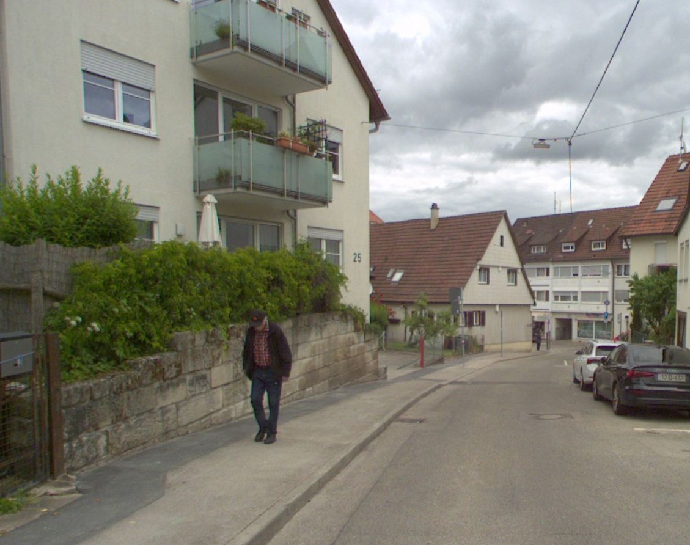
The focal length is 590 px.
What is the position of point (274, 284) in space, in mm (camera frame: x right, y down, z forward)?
(-1142, 228, 11245)

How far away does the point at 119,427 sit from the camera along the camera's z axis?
22.7 ft

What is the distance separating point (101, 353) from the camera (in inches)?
287

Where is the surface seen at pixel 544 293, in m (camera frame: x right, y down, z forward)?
(23.44, 2.22, 66.16)

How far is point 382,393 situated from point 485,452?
706cm

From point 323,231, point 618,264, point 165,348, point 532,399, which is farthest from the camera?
point 618,264

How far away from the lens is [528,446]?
7760 millimetres

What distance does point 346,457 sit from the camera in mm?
7213

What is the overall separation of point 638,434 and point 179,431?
6.57 m

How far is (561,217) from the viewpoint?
228ft

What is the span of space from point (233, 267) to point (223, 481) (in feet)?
14.3

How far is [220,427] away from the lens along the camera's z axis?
8.88 meters

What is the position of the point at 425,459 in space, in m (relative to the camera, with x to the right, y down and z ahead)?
(1.03, 2.31, 7.25)

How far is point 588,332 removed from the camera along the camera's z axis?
60.8m

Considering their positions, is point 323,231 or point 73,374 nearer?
point 73,374

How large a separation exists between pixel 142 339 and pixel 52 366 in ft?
6.90

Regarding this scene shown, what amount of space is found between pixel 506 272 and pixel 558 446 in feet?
118

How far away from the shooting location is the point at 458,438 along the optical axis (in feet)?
28.1

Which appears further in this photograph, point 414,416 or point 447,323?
point 447,323

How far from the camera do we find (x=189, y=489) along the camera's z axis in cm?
571

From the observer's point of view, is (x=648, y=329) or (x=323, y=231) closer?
(x=323, y=231)

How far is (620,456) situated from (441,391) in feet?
31.1

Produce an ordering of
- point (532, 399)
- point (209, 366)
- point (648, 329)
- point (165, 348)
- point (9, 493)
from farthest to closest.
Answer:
point (648, 329) > point (532, 399) > point (209, 366) > point (165, 348) > point (9, 493)
